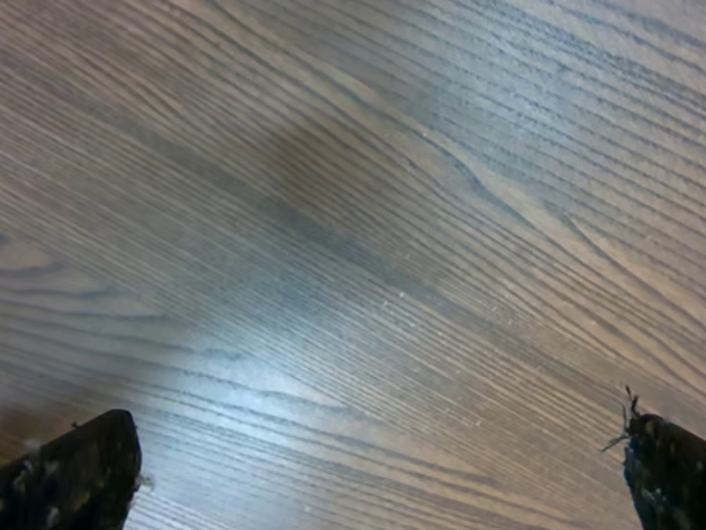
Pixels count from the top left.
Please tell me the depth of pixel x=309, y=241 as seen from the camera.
Close to 275 mm.
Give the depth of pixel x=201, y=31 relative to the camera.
It's 245 mm away.
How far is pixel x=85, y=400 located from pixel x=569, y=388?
approx 293 mm
